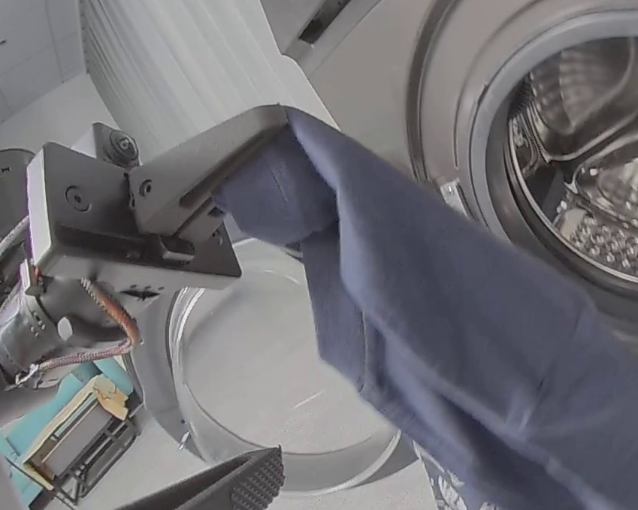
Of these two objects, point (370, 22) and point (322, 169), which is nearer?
point (322, 169)

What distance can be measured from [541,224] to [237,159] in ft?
1.231

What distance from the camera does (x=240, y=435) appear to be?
1.649 feet

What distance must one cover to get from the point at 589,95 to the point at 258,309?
0.535m

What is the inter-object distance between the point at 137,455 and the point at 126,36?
2587mm

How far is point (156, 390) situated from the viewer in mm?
489

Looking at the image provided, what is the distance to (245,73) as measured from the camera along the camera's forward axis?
1.516 meters

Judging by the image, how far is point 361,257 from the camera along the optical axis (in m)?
0.130

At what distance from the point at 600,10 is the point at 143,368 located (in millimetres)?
573

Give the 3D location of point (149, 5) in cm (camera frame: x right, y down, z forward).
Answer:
(-96.2, -125.5, 186.6)

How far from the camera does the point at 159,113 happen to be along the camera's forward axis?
8.978ft

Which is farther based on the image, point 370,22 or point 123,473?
point 123,473

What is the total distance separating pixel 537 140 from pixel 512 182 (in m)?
0.266

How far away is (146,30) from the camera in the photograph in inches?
81.29

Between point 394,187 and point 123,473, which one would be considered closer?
point 394,187

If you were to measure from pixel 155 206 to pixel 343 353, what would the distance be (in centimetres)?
9.5

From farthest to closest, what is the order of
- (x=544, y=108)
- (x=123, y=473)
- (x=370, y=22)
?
1. (x=123, y=473)
2. (x=544, y=108)
3. (x=370, y=22)

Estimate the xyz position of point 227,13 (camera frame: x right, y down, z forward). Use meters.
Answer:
(-0.386, -0.871, 1.357)

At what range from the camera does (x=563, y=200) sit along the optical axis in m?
0.558

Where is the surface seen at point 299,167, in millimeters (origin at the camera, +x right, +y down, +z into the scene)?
(-8, -33, 152)

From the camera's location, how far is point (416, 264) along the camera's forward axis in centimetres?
13.3

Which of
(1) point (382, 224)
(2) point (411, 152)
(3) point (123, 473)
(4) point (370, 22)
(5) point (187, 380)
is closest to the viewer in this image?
(1) point (382, 224)

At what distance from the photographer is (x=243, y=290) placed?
43.1cm
